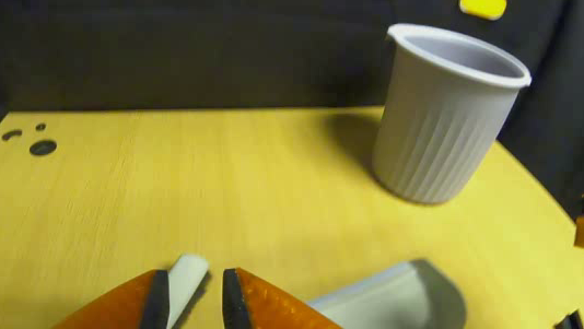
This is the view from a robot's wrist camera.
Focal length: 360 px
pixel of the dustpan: (395, 307)
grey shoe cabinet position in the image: No grey shoe cabinet in view
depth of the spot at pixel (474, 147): 18 inches
